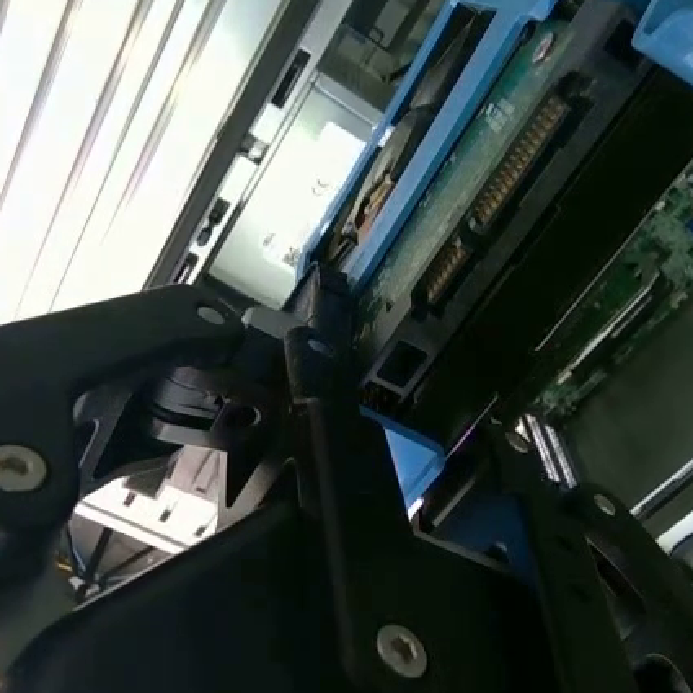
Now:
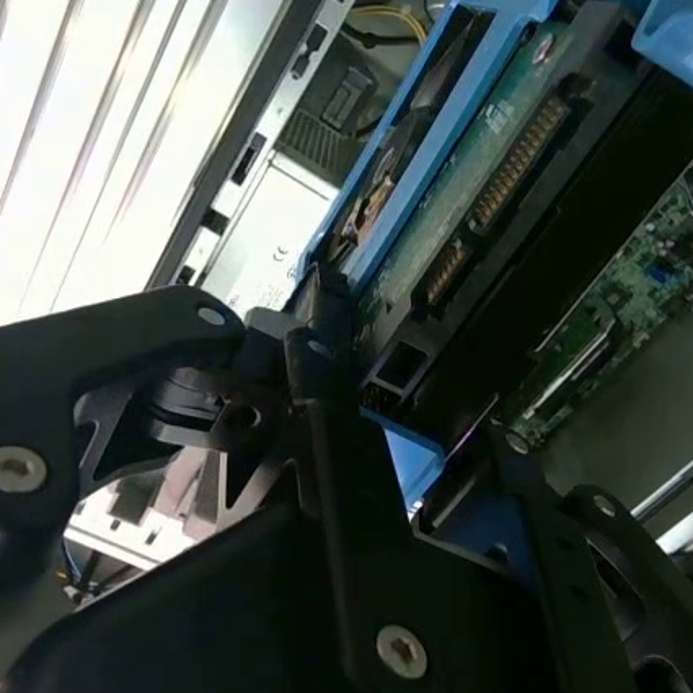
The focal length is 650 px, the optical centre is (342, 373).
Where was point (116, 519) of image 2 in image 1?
[131, 492]
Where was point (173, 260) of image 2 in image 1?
[207, 191]
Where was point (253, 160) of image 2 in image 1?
[295, 80]
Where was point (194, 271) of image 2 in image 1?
[229, 204]
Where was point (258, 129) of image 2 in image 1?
[302, 45]
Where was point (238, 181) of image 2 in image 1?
[279, 104]
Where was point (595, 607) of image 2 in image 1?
on the gripper
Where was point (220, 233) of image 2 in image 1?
[258, 163]
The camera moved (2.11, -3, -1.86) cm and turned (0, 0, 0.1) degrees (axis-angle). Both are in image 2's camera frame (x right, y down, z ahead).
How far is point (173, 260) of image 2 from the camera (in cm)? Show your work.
Same point in image 1: (207, 191)
Lens distortion: small
Without the rotation = (207, 191) rotated by (0, 0, -0.1) degrees = (207, 191)
Shift in y = 191 − 260 = -69 px
Pixels from centre = 191 − 373 = -182 px
Depth = (focal length × move down − pixels from centre × move ahead) / shift = (650 × (-3) − (-182) × (-1.86)) / (-69) = (-1950 − 338.52) / (-69) = -2288.52 / (-69) = 33.2 cm
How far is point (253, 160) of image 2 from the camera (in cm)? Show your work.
Same point in image 1: (295, 80)
Lens distortion: small
Without the rotation = (295, 80) rotated by (0, 0, -0.1) degrees = (294, 80)
Shift in y = 80 − 160 = -80 px
Pixels from centre = 80 − 373 = -293 px
Depth = (focal length × move down − pixels from centre × move ahead) / shift = (650 × (-3) − (-293) × (-1.86)) / (-80) = (-1950 − 544.98) / (-80) = -2494.98 / (-80) = 31.2 cm
